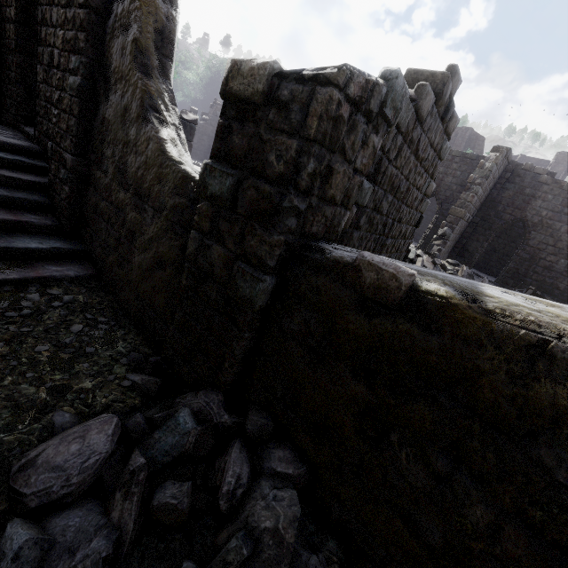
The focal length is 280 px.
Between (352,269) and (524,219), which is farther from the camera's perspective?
(524,219)

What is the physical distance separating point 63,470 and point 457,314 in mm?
3852

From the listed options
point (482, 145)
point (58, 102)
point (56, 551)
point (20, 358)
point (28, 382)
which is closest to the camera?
point (56, 551)

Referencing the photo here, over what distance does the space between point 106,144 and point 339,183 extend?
488 centimetres

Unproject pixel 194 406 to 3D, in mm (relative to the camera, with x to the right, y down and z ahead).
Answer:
(-1127, 1543, 3590)

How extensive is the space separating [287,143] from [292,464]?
3.33m

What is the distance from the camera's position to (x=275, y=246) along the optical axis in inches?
112

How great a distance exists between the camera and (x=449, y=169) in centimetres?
1895

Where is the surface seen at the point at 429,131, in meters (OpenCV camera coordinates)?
(2.80, -2.94, 5.48)

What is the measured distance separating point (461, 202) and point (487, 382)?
1512cm

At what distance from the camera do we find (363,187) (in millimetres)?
4359

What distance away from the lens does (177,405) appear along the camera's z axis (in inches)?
148

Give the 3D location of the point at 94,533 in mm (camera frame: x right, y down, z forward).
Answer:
(-1631, 2151, 2445)

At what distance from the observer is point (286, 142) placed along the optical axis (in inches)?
104

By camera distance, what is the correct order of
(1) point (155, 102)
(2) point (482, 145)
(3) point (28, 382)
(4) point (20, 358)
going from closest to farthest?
1. (3) point (28, 382)
2. (4) point (20, 358)
3. (1) point (155, 102)
4. (2) point (482, 145)

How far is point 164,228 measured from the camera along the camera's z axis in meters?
4.45

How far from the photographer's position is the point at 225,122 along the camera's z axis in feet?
10.1

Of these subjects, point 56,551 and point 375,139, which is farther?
point 375,139

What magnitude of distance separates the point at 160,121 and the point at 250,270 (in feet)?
11.8

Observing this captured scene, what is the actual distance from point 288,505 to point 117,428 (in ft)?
6.52

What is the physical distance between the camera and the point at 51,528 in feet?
8.02

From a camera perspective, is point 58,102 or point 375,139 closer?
point 375,139

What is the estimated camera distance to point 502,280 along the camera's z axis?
1773 cm
